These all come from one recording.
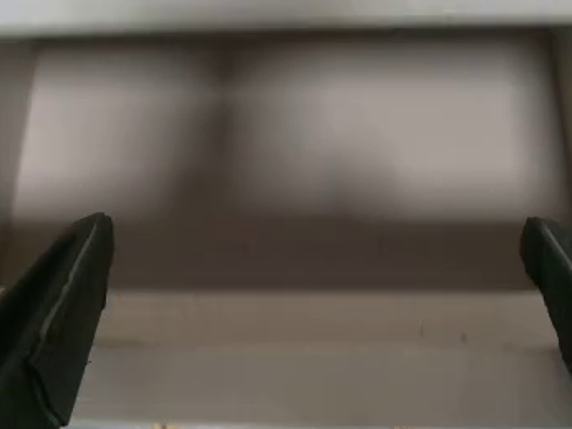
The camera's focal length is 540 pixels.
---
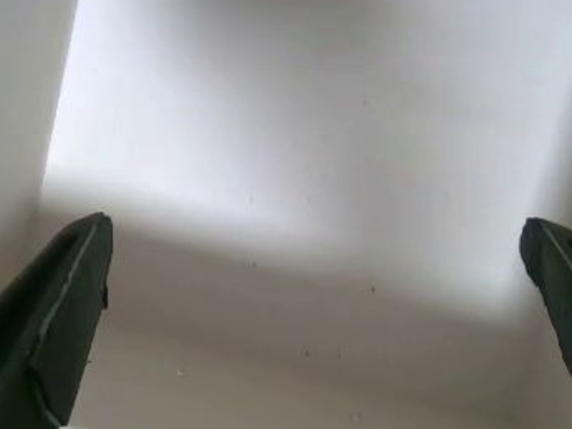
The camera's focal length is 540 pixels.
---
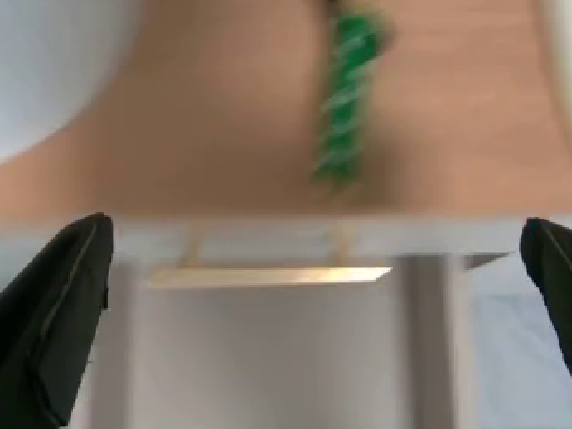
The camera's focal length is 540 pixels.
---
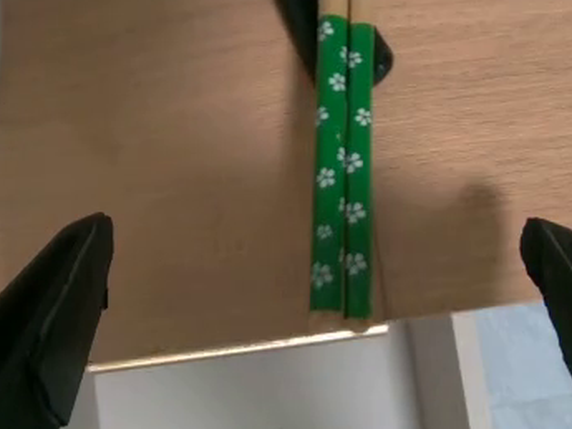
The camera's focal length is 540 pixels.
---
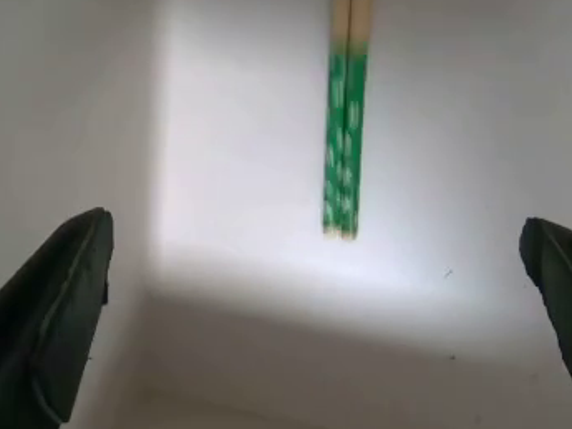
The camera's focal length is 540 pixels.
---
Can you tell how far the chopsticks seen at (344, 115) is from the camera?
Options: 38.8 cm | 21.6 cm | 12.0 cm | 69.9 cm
21.6 cm
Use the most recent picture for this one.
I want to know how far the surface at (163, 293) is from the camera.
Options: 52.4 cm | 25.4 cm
25.4 cm
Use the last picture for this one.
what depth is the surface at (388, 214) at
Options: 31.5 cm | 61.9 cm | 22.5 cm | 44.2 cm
22.5 cm
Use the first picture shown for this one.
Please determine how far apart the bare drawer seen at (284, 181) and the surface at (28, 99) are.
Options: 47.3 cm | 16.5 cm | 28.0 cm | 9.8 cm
16.5 cm
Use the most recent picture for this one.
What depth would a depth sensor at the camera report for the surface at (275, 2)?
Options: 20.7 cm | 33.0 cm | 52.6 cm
20.7 cm
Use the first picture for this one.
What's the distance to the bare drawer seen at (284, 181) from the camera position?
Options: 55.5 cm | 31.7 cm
31.7 cm
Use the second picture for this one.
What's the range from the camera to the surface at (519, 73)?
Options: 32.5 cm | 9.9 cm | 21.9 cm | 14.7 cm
32.5 cm
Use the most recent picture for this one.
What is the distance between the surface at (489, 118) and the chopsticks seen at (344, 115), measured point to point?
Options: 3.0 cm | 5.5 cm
5.5 cm
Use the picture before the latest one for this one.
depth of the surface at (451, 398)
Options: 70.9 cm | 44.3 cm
44.3 cm
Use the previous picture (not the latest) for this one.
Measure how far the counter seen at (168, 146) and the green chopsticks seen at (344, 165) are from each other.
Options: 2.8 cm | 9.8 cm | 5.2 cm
5.2 cm
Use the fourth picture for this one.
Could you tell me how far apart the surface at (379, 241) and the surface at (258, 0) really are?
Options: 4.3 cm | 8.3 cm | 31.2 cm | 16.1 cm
8.3 cm
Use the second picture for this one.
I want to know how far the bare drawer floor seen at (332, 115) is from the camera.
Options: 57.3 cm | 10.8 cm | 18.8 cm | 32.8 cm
32.8 cm
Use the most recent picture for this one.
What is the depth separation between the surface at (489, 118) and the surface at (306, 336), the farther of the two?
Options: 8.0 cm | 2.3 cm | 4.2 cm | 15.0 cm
4.2 cm
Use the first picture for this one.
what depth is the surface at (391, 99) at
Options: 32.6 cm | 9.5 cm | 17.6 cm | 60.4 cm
32.6 cm
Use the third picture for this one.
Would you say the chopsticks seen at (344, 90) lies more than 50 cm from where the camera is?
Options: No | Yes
No
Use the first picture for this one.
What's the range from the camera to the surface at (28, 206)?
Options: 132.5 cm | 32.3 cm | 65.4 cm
32.3 cm
